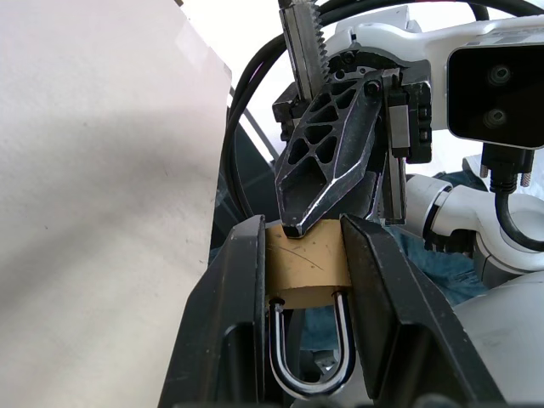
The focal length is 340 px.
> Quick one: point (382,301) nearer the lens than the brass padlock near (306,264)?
yes
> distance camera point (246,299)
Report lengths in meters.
0.064 m
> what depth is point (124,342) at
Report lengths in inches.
8.5 in
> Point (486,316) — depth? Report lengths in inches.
9.6 in
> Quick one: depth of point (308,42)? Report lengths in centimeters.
12.6 cm
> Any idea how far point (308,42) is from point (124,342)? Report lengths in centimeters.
20.9 cm
